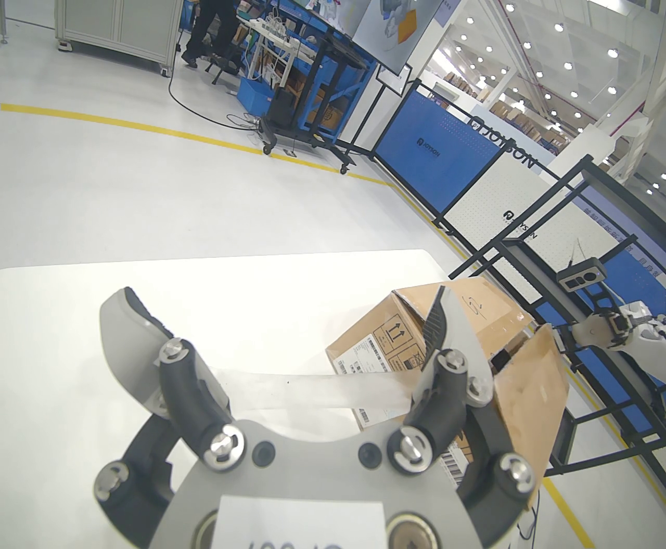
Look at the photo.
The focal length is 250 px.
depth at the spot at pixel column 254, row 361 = 0.340 metres.
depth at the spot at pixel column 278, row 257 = 0.487 metres.
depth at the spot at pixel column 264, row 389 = 0.310 metres.
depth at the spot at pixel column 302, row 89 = 2.308 metres.
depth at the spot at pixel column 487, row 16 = 3.411 metres.
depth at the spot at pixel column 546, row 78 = 3.936 metres.
